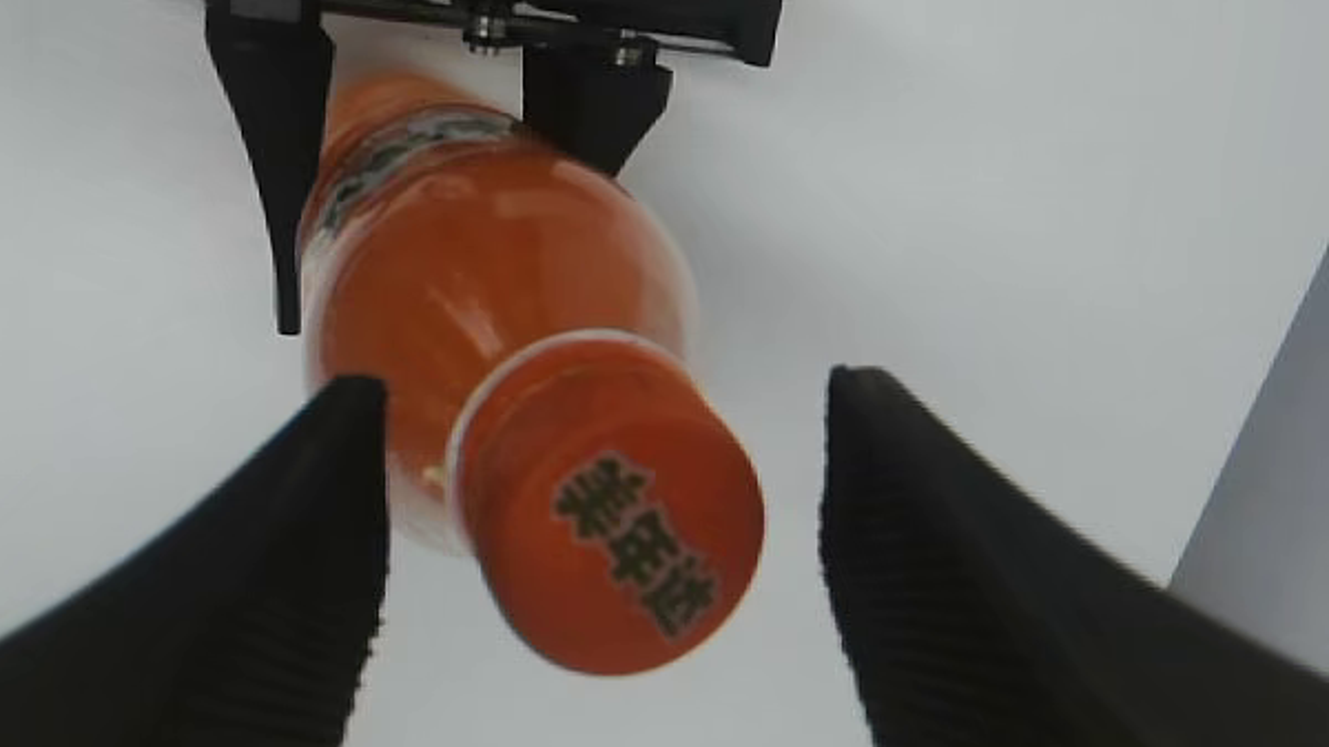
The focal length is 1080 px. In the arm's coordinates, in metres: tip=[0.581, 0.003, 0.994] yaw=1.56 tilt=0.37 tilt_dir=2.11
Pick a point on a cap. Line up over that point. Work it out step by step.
Cap: pixel (625, 535)
Spot straight below the gripper: (615, 459)
Error right in the image ≈ -0.004 m
Error up in the image ≈ 0.000 m
Image right, in the arm's axes = (cos(yaw), sin(yaw)) = (cos(1.56), sin(1.56)) = (0.011, 1.000)
Image up, in the arm's axes = (-sin(yaw), cos(yaw)) = (-1.000, 0.011)
Move = error right × image right + error up × image up = -0.004 × (0.011, 1.000) + 0.000 × (-1.000, 0.011) = (0.000, -0.004) m
Goal = tip + move = (0.581, 0.003) + (0.000, -0.004) = (0.581, -0.001) m
Length of the move = √(0.000² + (-0.004)²) = 0.004 m
Lined up to begin with (within 0.02 m)? 0.004 < 0.02, so yes
